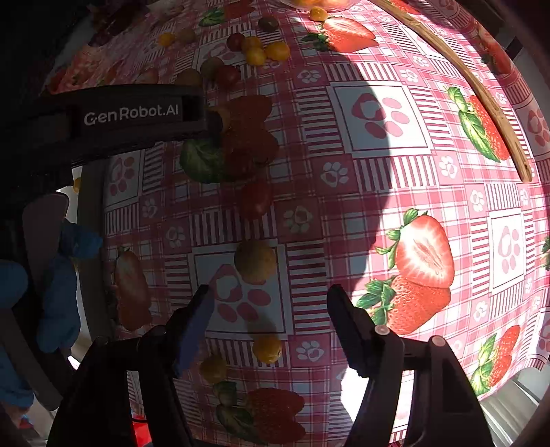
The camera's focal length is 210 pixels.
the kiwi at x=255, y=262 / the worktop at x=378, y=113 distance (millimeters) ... 142
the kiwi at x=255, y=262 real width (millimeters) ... 25
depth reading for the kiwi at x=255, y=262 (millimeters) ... 123
